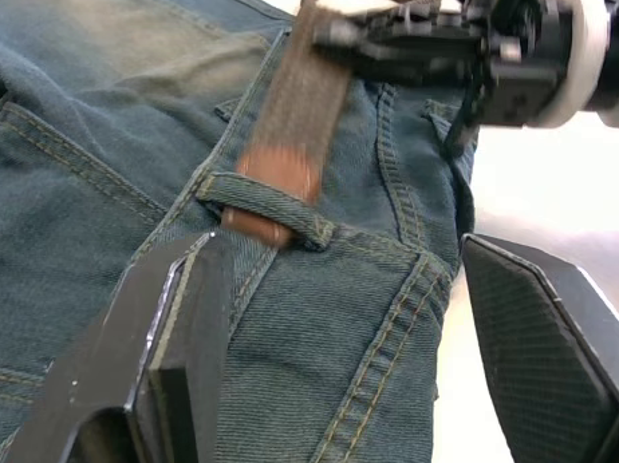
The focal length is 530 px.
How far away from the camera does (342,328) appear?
0.193 m

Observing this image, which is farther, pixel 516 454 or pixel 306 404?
pixel 306 404

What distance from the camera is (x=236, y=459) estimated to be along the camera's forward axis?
6.16 inches

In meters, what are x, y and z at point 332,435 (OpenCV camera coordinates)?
(0.007, 0.067, 0.169)

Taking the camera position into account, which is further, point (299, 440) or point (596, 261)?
point (596, 261)

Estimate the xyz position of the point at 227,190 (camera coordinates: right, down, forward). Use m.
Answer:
(-0.035, -0.017, 0.225)

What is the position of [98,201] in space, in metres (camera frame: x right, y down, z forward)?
(-0.089, -0.013, 0.220)

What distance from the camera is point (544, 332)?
0.224 feet

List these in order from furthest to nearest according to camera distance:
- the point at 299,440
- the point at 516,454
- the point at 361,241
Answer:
the point at 361,241
the point at 299,440
the point at 516,454

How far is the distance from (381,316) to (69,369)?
153 mm

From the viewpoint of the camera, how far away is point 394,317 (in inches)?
7.99

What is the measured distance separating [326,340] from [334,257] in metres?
0.043

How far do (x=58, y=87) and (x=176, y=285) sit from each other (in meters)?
0.242

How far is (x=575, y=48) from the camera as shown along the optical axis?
0.749 feet

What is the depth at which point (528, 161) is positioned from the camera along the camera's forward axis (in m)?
0.345

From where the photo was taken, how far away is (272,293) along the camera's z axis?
199mm

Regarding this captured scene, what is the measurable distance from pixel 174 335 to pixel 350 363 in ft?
0.429

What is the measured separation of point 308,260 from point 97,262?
8.2cm

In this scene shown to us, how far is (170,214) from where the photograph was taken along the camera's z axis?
0.732ft

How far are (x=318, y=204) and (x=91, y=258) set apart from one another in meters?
0.101

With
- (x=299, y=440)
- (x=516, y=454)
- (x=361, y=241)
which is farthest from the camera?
(x=361, y=241)

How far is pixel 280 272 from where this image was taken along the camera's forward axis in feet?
0.685

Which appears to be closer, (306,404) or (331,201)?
(306,404)
